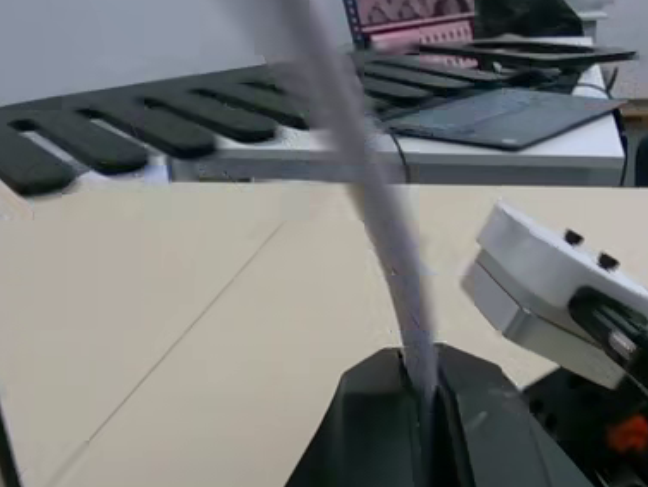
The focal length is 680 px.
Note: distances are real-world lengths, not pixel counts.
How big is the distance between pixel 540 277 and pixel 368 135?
0.107m

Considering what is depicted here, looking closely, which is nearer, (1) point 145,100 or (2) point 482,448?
(2) point 482,448

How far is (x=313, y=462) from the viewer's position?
70mm

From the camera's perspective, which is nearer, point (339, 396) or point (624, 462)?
point (339, 396)

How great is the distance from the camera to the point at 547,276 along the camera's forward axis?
16.0 cm

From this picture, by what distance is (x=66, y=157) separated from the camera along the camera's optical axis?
7.9 centimetres

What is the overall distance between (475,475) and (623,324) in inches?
4.04

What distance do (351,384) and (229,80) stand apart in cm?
6.2

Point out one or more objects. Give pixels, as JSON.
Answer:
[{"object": "strap", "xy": [360, 174]}]

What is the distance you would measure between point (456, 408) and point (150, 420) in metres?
0.294

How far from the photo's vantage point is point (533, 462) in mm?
65

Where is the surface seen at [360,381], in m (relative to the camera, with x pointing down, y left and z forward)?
(0.016, -0.004, 0.079)

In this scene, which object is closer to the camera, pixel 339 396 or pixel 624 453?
pixel 339 396

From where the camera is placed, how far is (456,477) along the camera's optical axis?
65 mm

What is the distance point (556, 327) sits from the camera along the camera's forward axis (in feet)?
0.538

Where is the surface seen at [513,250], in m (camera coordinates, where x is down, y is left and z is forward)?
(0.002, -0.047, 0.166)

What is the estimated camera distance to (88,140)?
85 millimetres

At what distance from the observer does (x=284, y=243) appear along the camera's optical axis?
55.9cm
